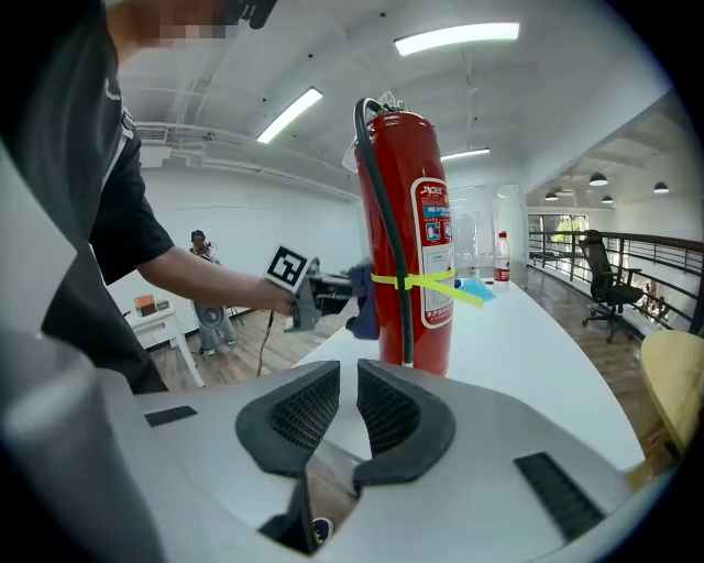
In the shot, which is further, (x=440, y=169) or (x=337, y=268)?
(x=337, y=268)

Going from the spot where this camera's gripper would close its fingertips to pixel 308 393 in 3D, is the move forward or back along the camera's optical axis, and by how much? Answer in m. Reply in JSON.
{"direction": "back", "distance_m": 0.037}

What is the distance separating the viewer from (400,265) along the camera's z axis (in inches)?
7.13

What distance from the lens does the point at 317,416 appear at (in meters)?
0.075

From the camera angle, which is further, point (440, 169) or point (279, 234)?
point (279, 234)

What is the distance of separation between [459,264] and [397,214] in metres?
5.287

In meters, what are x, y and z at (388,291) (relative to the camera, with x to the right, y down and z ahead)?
(0.051, 0.018, 0.214)

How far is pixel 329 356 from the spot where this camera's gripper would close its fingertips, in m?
0.284

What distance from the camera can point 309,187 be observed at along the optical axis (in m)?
4.143

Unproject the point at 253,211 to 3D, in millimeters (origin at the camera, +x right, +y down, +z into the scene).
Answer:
(-2027, -1407, 3080)

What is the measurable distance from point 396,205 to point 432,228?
0.053 m

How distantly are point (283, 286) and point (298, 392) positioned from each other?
0.209 metres

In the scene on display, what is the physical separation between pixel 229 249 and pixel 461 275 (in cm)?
579.3

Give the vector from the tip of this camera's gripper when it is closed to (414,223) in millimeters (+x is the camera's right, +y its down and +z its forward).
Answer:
(84, -118, 80)

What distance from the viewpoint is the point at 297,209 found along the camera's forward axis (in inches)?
156.28

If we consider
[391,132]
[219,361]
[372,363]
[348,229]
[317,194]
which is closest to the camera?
[372,363]

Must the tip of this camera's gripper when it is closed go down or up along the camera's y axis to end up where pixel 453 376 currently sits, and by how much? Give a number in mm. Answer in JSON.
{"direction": "down", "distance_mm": 122}

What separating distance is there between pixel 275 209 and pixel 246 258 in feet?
4.352

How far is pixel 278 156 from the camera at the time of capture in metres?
3.050

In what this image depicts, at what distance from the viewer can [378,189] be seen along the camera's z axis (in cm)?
16.7

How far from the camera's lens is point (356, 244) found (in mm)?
6056

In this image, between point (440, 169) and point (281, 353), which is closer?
point (440, 169)

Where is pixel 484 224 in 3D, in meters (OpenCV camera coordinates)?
(3.808, -1.517, 3.828)

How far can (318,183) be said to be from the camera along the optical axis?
4041 millimetres

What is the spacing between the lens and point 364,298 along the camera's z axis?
296 millimetres

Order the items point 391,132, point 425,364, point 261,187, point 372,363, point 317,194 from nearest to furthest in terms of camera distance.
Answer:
point 372,363, point 391,132, point 425,364, point 261,187, point 317,194

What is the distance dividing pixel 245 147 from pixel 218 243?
196.1 cm
